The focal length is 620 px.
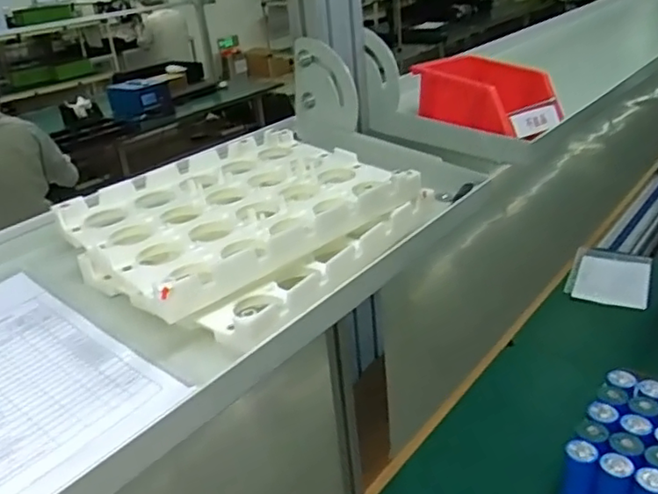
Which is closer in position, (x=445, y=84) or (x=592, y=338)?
(x=445, y=84)

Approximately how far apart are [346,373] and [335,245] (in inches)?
16.77

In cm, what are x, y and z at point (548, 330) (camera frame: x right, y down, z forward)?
(49.9, 18.9, 140.2)

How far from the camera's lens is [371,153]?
67.2 cm

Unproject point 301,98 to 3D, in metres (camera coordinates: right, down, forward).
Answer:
(-0.031, -0.169, 0.700)

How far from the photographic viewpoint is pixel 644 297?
1394 millimetres

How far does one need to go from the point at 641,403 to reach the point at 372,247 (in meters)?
0.626

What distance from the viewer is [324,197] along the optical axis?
1.604 ft

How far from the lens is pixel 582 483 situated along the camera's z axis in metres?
0.814

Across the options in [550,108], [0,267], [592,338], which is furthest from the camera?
[592,338]

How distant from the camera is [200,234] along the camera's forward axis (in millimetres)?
471

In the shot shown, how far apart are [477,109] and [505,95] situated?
8.2 centimetres

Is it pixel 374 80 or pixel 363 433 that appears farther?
pixel 363 433

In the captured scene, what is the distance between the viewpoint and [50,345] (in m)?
0.405

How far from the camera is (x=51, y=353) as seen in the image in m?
0.399

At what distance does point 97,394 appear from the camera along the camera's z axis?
370mm

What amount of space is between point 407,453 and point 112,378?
76.1 centimetres

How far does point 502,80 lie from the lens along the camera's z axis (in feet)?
2.438

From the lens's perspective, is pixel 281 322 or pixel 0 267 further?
pixel 0 267

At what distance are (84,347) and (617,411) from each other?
29.12 inches

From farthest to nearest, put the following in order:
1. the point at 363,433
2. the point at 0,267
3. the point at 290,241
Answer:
the point at 363,433 > the point at 0,267 > the point at 290,241

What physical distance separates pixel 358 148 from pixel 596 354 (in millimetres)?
966

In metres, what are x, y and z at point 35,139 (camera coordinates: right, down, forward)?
(-1.268, -0.465, 2.666)
